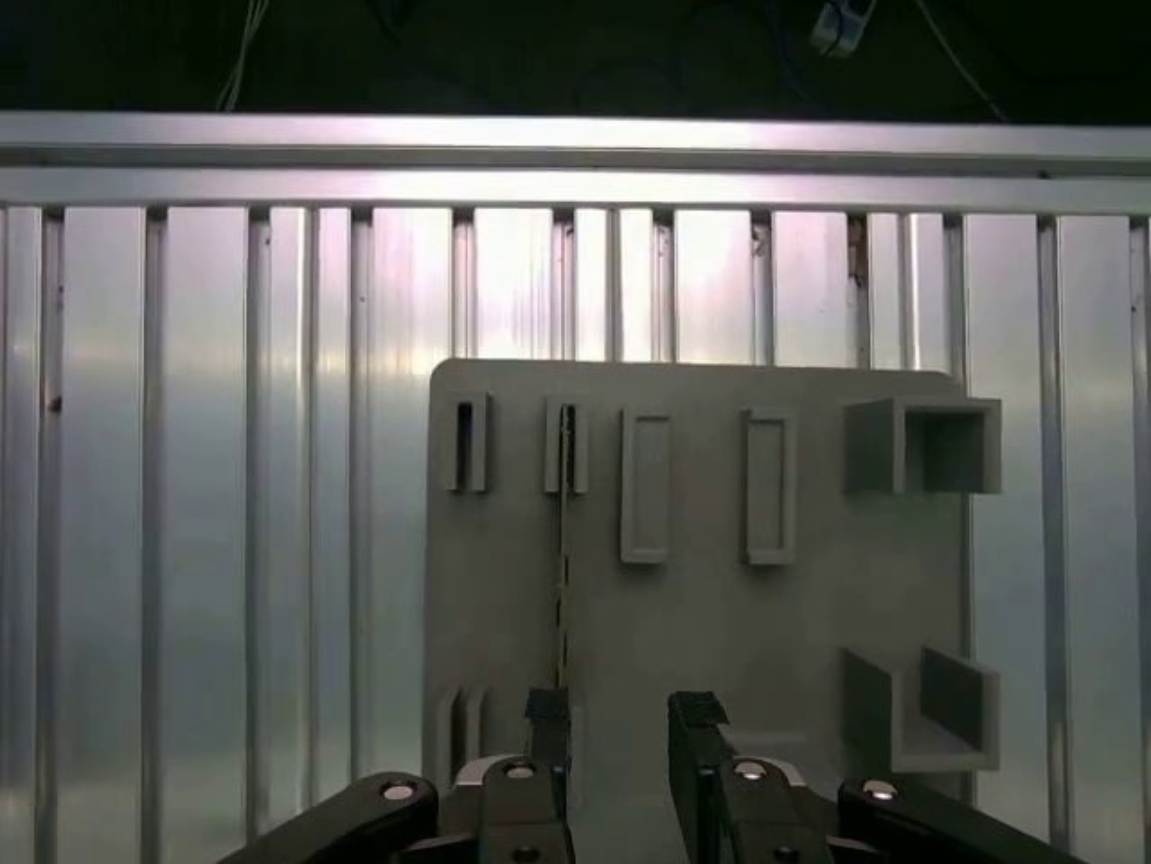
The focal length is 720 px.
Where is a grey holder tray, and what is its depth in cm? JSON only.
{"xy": [765, 517], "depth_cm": 26.5}
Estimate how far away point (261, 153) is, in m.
0.28
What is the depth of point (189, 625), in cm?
27.2
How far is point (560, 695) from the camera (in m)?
0.15
